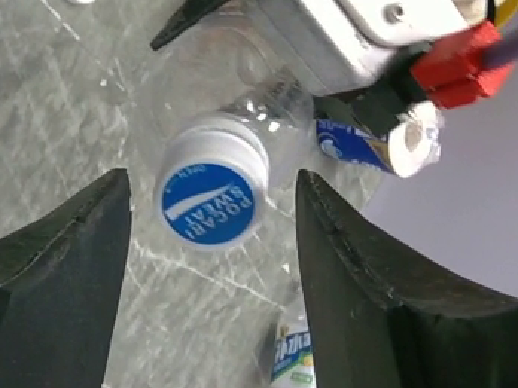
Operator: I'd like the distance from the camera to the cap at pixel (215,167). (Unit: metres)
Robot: 0.146 metres
